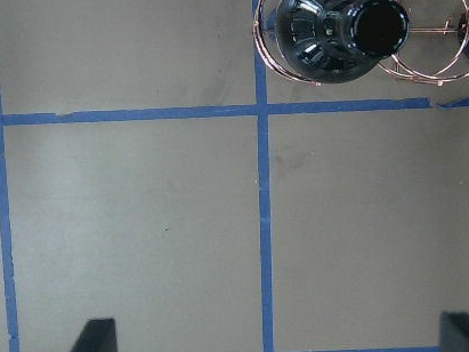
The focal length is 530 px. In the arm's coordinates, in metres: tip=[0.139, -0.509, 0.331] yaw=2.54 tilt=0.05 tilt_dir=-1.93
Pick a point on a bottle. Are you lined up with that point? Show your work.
Bottle: at (350, 42)
Spot straight below the gripper: (254, 179)
Offset right in the picture ≈ 0.039 m
Offset up in the picture ≈ 0.095 m
Picture right, in the arm's axes = (cos(yaw), sin(yaw)) = (cos(2.54), sin(2.54)) = (-0.824, 0.566)
Picture up, in the arm's axes = (-sin(yaw), cos(yaw)) = (-0.566, -0.824)
Move = offset right * picture right + offset up * picture up = 0.039 * (-0.824, 0.566) + 0.095 * (-0.566, -0.824) = (-0.086, -0.056) m
Target = tip + move = (0.139, -0.509) + (-0.086, -0.056) = (0.053, -0.565) m
Length of the move = sqrt((-0.086)^2 + (-0.056)^2) = 0.103 m
Lined up (within 0.02 m)? 0.103 >= 0.02, so no
